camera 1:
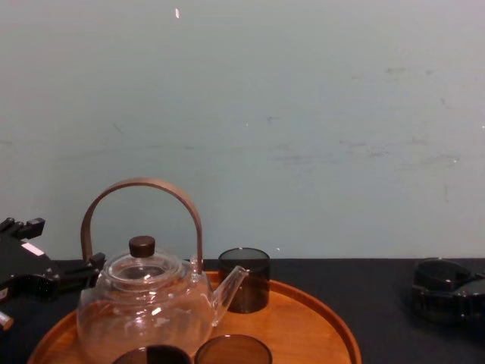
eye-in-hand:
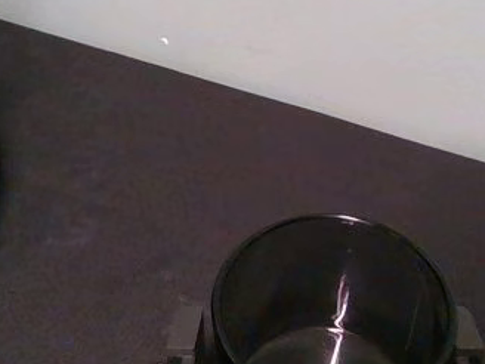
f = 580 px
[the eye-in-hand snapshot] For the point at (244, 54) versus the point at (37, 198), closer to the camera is the point at (37, 198).
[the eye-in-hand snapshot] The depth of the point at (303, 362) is twenty centimetres.
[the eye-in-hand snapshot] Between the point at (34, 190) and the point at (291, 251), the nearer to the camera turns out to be the point at (291, 251).
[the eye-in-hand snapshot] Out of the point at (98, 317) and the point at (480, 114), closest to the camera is the point at (98, 317).
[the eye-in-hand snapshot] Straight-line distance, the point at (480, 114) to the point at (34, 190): twenty-three centimetres.
